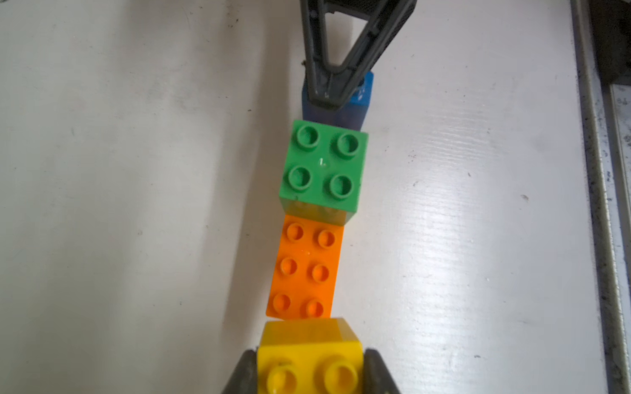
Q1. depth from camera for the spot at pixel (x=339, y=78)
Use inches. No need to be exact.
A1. 5

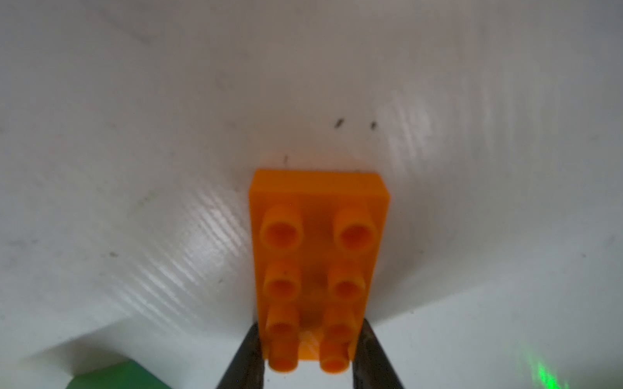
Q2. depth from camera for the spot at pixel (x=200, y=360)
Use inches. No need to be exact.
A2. 4

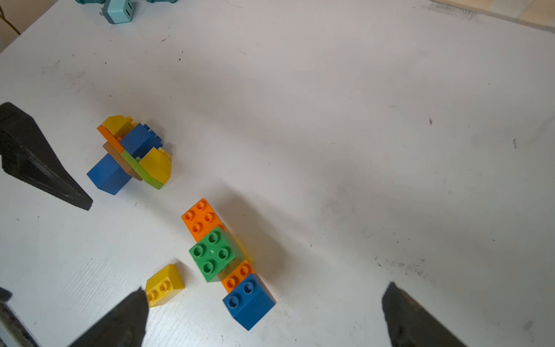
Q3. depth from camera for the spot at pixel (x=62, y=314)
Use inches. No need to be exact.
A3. 11

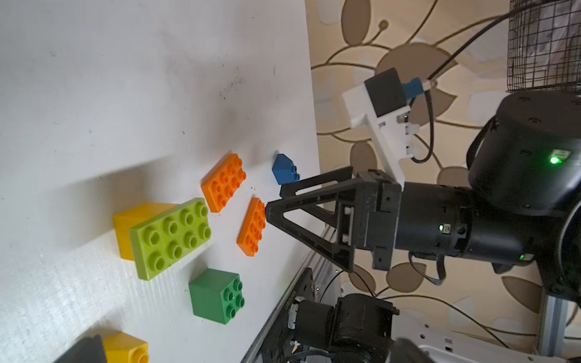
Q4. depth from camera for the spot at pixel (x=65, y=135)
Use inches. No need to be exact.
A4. 6

